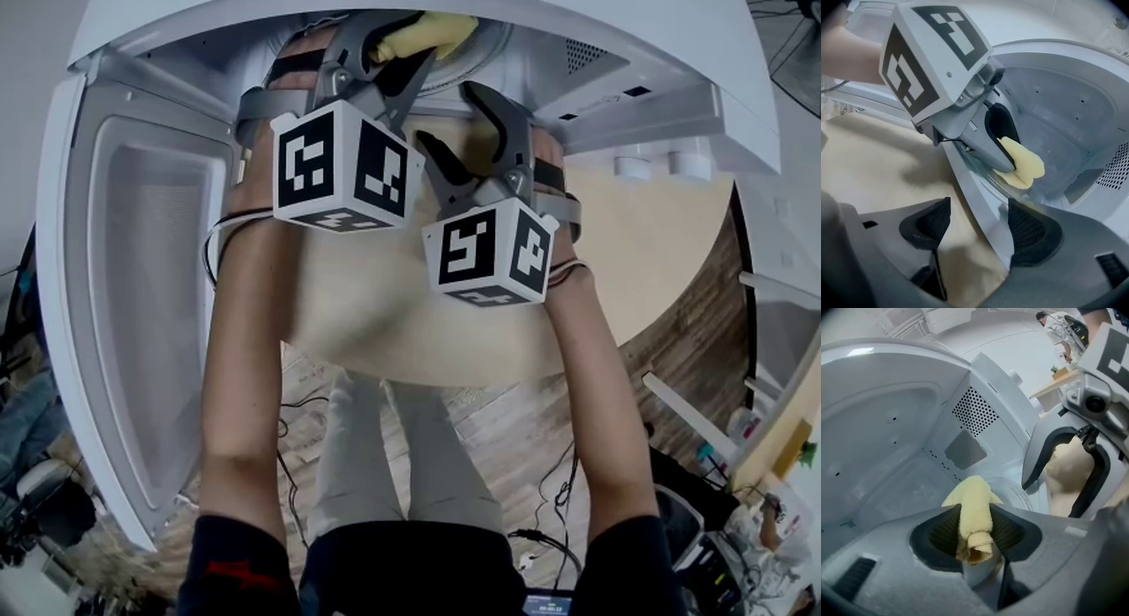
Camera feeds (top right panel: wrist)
How much distance separates the camera from the plate seen at (984, 171)?
A. 24.1 cm B. 89.8 cm C. 46.6 cm D. 12.5 cm
-> D. 12.5 cm
Camera distance of the cloth seen at (1023, 165)?
A. 12.7 cm B. 23.5 cm
-> A. 12.7 cm
What's the 3D distance the plate seen at (984, 171) to the point at (915, 98)?
A. 28.5 cm B. 44.9 cm C. 11.5 cm D. 18.1 cm
-> C. 11.5 cm
Give the depth of the point at (997, 106) relative to the camera.
A. 23.6 cm B. 12.1 cm
-> B. 12.1 cm
